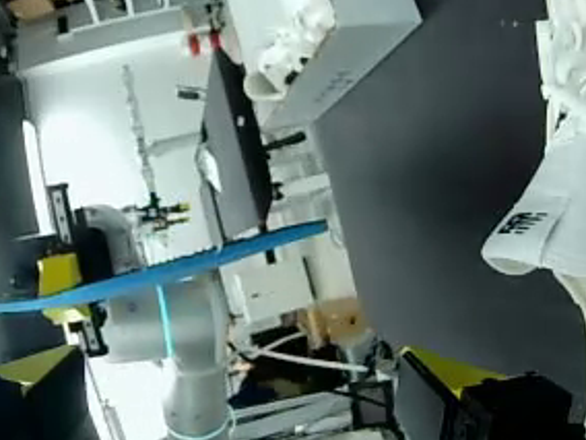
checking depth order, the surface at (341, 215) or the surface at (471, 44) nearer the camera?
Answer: surface at (471, 44)
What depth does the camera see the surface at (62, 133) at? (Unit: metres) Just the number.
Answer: 4.333
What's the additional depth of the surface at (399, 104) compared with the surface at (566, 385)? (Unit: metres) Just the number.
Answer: 0.177
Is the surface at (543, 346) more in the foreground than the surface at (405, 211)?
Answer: yes
